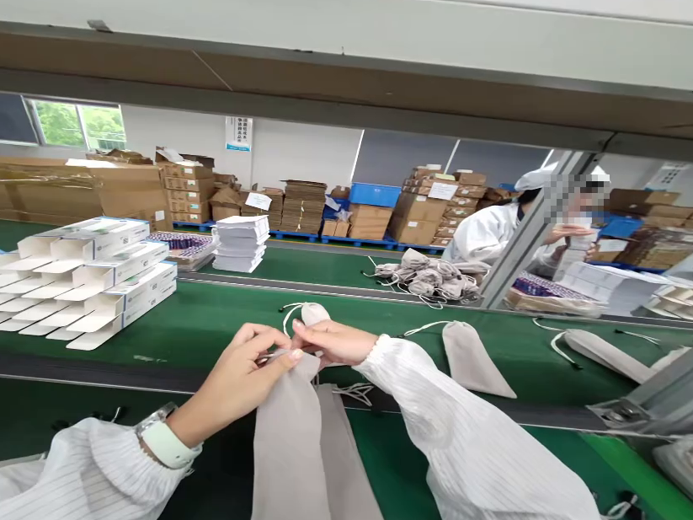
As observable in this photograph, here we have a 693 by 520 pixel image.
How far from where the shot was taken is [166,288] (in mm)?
493

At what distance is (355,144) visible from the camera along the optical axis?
409.6 cm

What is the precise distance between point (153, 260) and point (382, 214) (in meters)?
3.09

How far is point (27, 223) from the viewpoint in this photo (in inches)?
32.42

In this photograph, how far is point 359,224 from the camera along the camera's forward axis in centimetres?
344.7

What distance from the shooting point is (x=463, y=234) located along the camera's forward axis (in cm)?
116.8

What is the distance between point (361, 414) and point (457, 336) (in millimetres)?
278

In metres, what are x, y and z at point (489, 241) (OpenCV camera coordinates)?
(0.527, -0.092, 1.104)

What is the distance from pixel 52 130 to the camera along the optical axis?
230.05 inches

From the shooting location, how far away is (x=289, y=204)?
3.13 metres

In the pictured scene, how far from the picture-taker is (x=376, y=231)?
3.45 meters

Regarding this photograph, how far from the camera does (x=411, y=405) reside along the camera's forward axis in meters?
0.25

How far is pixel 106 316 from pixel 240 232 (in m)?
0.36

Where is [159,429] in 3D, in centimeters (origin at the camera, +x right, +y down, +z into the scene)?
(-13.4, 16.2, 16.3)

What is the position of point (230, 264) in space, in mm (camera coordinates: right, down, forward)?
(-311, 16, 661)
